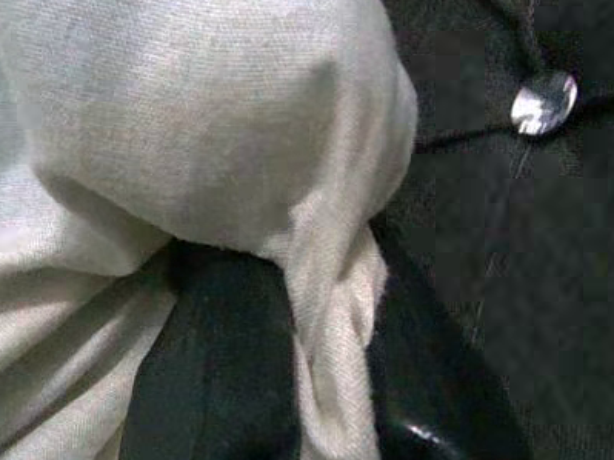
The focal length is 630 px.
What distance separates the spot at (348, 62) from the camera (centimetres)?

6.1 centimetres

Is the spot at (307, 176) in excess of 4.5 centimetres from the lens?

Yes

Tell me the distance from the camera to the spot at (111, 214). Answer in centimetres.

7.2 centimetres

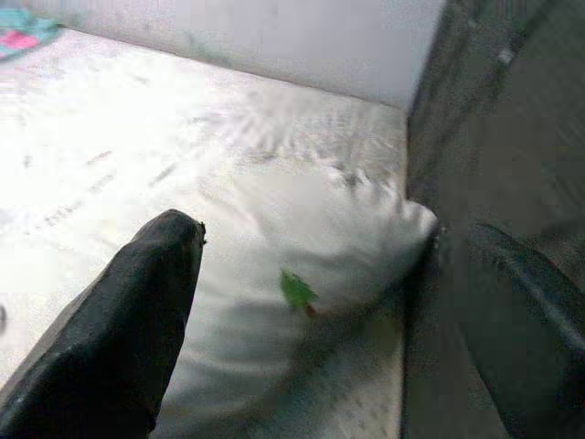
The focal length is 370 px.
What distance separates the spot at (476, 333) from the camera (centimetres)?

8.9 centimetres

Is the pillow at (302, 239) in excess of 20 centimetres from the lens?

Yes

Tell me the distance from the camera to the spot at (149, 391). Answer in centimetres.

7.1 centimetres

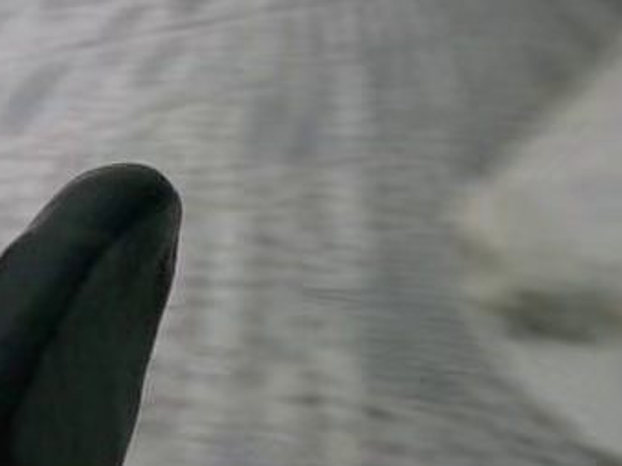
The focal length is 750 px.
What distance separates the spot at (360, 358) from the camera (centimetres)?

33.2 centimetres

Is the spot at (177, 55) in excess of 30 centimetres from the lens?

Yes

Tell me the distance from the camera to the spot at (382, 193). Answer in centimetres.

43.0 centimetres

